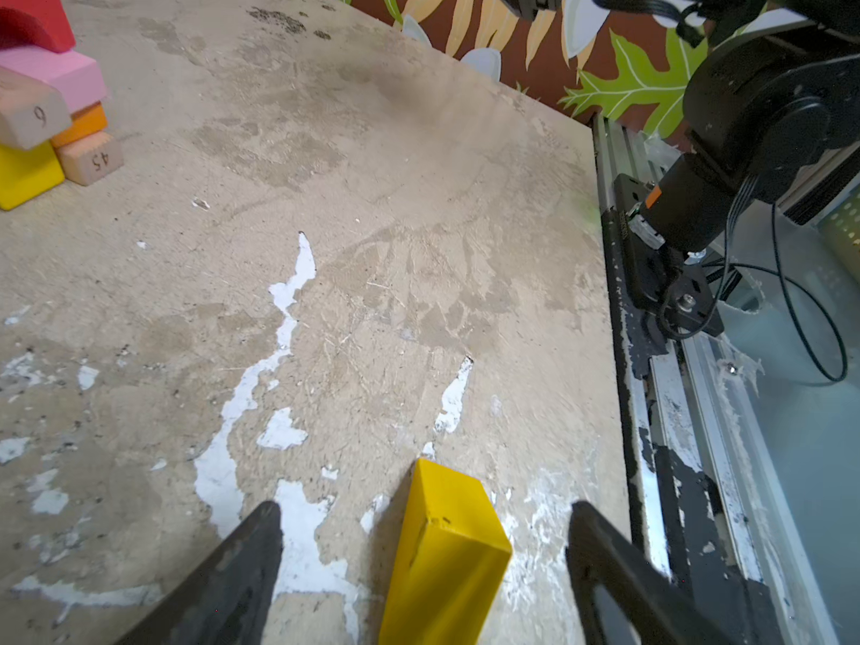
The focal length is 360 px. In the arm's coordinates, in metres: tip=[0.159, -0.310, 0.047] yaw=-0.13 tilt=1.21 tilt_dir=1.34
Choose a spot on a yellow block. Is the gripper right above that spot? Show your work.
Yellow block: at (453, 554)
Spot straight below the gripper: (400, 549)
Gap right in the picture ≈ 0.014 m
Gap up in the picture ≈ -0.002 m
Picture right, in the arm's axes = (cos(yaw), sin(yaw)) = (cos(-0.13), sin(-0.13)) = (0.992, -0.130)
Picture up, in the arm's axes = (-sin(yaw), cos(yaw)) = (0.130, 0.992)
Move = gap right × picture right + gap up × picture up = 0.014 × (0.992, -0.130) + (-0.002) × (0.130, 0.992) = (0.014, -0.004) m
New position = tip + move = (0.159, -0.310) + (0.014, -0.004) = (0.173, -0.314) m
Distance to move = √(0.014² + (-0.004)²) = 0.015 m
Lined up (within 0.02 m)? 0.015 < 0.02, so yes
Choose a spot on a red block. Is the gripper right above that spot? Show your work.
Red block: at (31, 21)
Spot straight below the gripper: (400, 549)
Gap right in the picture ≈ -0.170 m
Gap up in the picture ≈ 0.158 m
Picture right, in the arm's axes = (cos(yaw), sin(yaw)) = (cos(-0.13), sin(-0.13)) = (0.992, -0.130)
Picture up, in the arm's axes = (-sin(yaw), cos(yaw)) = (0.130, 0.992)
Move = gap right × picture right + gap up × picture up = -0.170 × (0.992, -0.130) + 0.158 × (0.130, 0.992) = (-0.148, 0.179) m
New position = tip + move = (0.159, -0.310) + (-0.148, 0.179) = (0.011, -0.131) m
Distance to move = √((-0.148)² + 0.179²) = 0.232 m
Lined up (within 0.02 m)? 0.232 ≥ 0.02, so no
